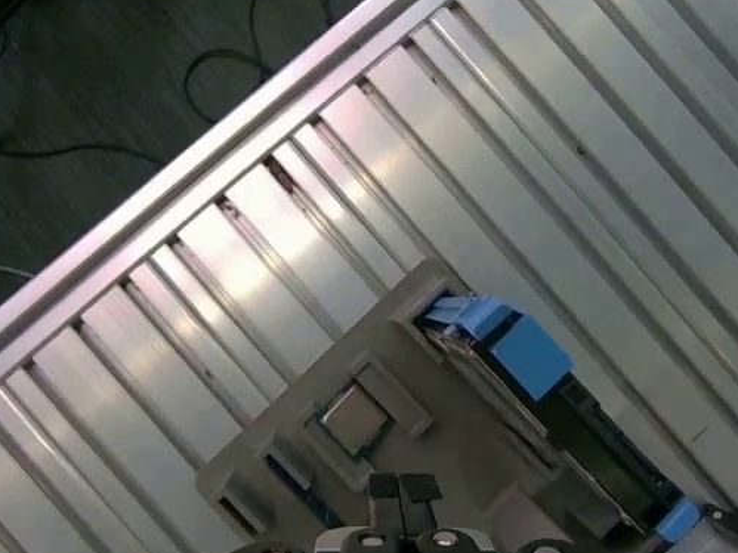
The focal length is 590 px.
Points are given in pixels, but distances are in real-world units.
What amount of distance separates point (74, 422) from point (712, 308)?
0.42 m

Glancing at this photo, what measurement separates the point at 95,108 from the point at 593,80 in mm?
1096

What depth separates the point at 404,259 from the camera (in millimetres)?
380

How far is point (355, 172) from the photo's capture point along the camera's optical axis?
387 mm

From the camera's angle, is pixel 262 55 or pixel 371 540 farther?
pixel 262 55

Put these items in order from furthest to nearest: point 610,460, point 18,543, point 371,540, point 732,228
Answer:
point 732,228 → point 18,543 → point 610,460 → point 371,540

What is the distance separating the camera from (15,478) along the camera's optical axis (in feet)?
1.19

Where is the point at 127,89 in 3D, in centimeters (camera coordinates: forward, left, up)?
(120.0, 49.9, 38.8)

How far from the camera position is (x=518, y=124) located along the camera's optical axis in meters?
0.39

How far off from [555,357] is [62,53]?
4.263ft

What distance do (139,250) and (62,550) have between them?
19.5 centimetres

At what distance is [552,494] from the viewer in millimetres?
372

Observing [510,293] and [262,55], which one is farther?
[262,55]

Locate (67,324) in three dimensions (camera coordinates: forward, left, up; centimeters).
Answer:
(37.1, 19.3, -3.1)

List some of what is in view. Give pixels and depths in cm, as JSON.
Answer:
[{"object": "disk", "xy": [525, 351], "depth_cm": 22.0}]

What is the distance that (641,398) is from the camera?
38.7cm

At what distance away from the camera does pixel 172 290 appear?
37.3 centimetres

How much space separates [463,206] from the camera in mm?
386
